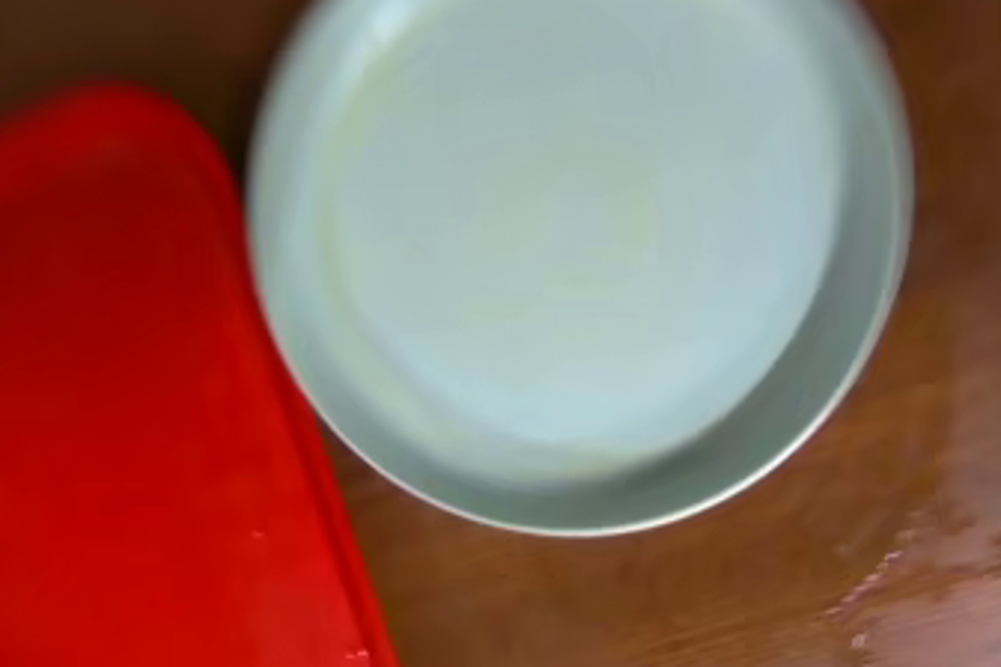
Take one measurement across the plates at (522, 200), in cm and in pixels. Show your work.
Actual size ≈ 19.5 cm
Edge pixels: (248, 200), (913, 200)
Apparent size = 913 - 248 = 665 px
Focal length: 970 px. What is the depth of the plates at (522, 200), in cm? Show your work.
Distance = focal length * actual size / apparent size = 970 * 19.5 / 665 = 28.4 cm
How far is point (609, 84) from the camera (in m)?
0.297
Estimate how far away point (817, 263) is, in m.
0.289
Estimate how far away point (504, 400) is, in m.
0.306
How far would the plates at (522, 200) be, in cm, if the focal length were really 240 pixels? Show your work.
Distance = focal length * actual size / apparent size = 240 * 19.5 / 665 = 7.0 cm
